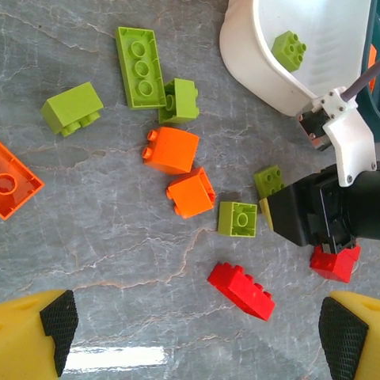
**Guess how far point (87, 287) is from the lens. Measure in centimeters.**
23.6 cm

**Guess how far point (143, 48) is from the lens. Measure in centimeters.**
25.6 cm

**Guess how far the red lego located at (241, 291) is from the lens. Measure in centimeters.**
28.0 cm

